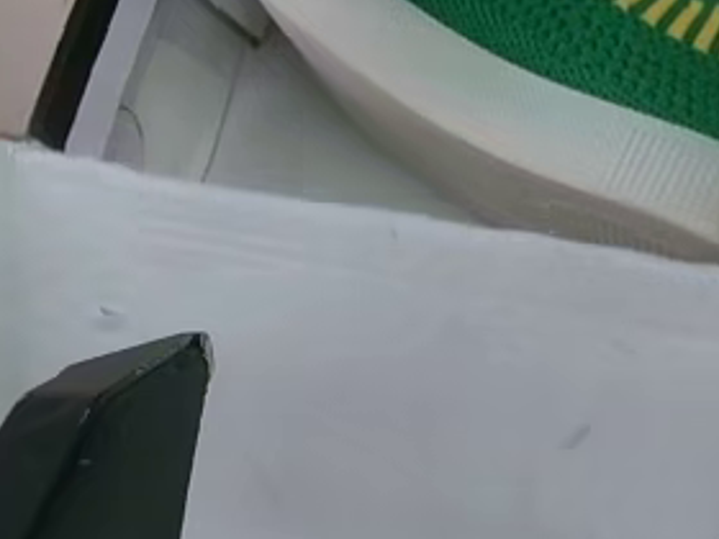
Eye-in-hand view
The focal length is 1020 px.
Let me check the distance from the surface at 401,52 to the surface at 24,3. Answer in cm. No need to be exact. 17 centimeters
Of the surface at 252,129 and the surface at 674,488, is the latter farther from the camera? Yes or no? no
Tell me the distance from the viewpoint to the surface at 345,316. Answer in cm. No need to be exact. 21 centimeters
Guess how far the surface at 24,3 is from the lens. Answer in cm. No need to be exact. 33 centimeters
Say the depth of the surface at 401,73. Answer in cm. No need to be exact. 21 centimeters
Can you tell how far the surface at 183,83 is from the camera (cm)? No need to be exact. 28 centimeters
